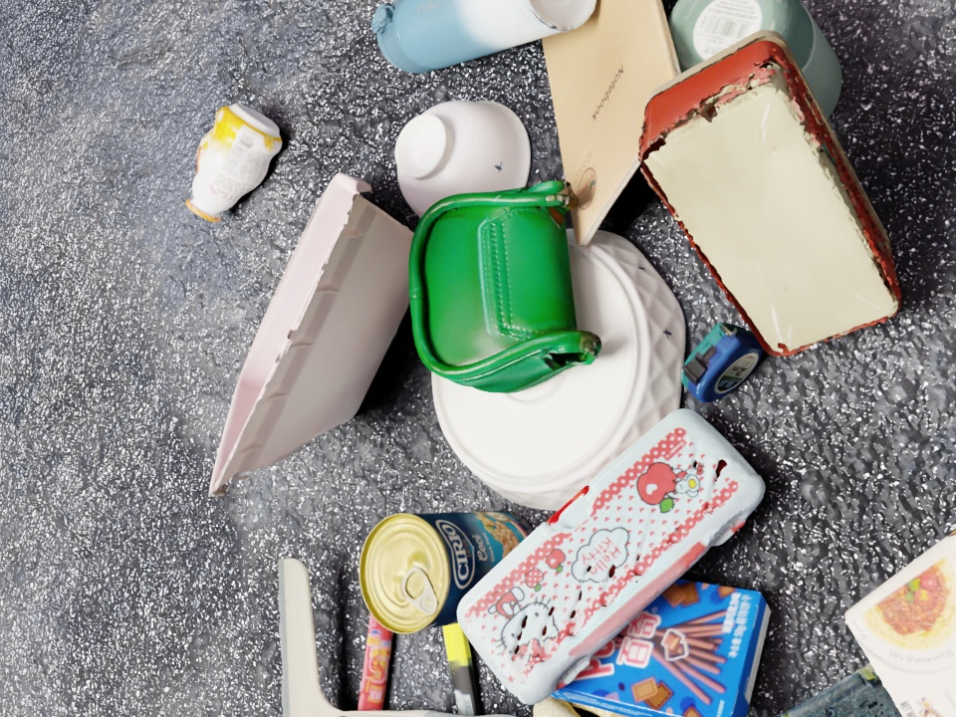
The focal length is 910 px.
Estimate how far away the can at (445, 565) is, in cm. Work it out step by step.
Edge pixels: (366, 537), (524, 537)
Physical span: about 10.8 cm
Span in the image = 524 - 366 = 158 px
Distance = focal length * physical span / span in the image = 910 * 10.8 / 158 = 62.2 cm
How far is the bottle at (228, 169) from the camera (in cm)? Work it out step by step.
Edge pixels: (259, 112), (200, 217)
Physical span: about 11.4 cm
Span in the image = sqrt((259 - 200)^2 + (217 - 112)^2) = 120 px
Distance = focal length * physical span / span in the image = 910 * 11.4 / 120 = 86.5 cm
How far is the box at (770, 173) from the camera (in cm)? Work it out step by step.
Edge pixels: (696, 67), (843, 335)
Physical span: about 16.8 cm
Span in the image = sqrt((843 - 696)^2 + (335 - 67)^2) = 306 px
Distance = focal length * physical span / span in the image = 910 * 16.8 / 306 = 50.0 cm
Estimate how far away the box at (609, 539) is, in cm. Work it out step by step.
Edge pixels: (485, 663), (729, 442)
Physical span: about 20.3 cm
Span in the image = sqrt((729 - 485)^2 + (663 - 442)^2) = 329 px
Distance = focal length * physical span / span in the image = 910 * 20.3 / 329 = 56.1 cm
